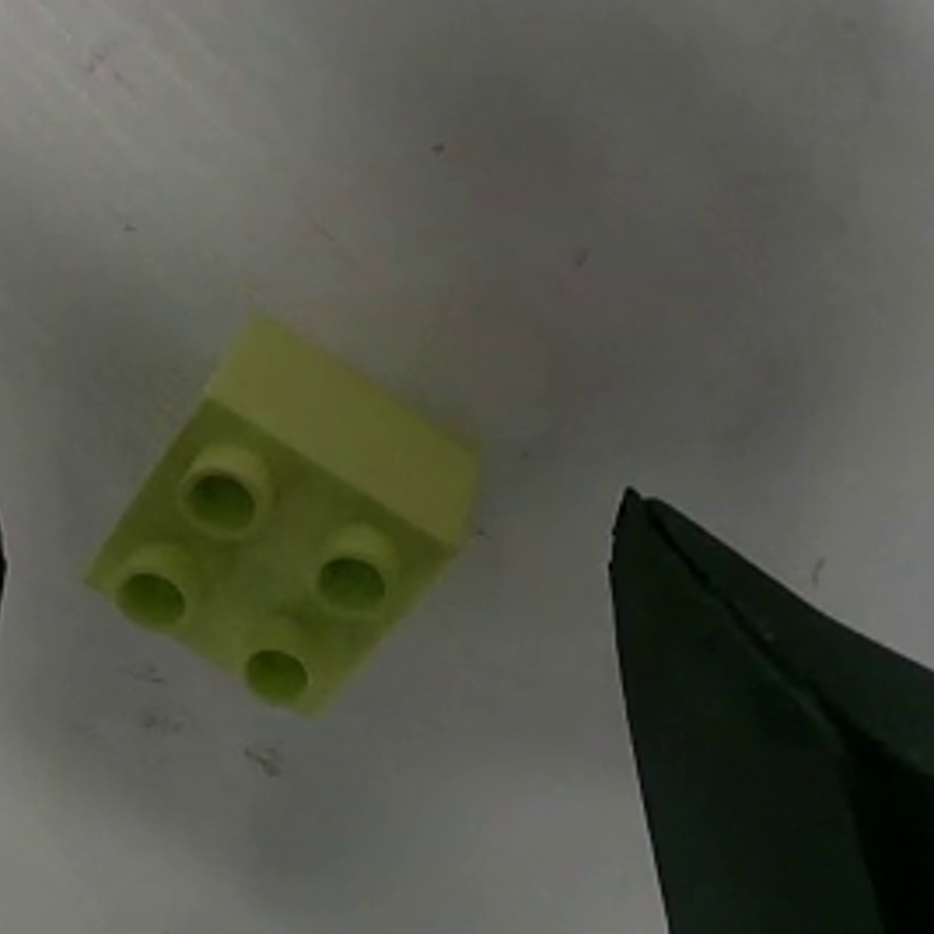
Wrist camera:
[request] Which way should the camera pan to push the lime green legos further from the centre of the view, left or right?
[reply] right
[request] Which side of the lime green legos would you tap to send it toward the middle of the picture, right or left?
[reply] left
